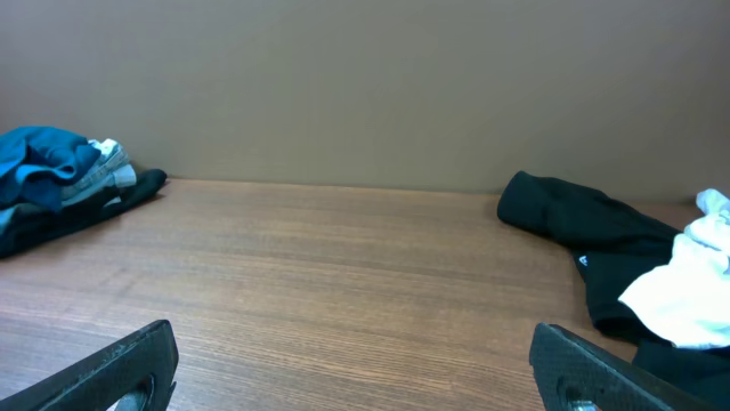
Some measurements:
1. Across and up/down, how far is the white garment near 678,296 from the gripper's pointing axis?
The alignment correction needed for the white garment near 678,296 in the gripper's own frame is 24.8 cm to the right and 11.4 cm down.
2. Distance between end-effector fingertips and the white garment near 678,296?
The fingertips are 31.7 cm from the white garment near 678,296.
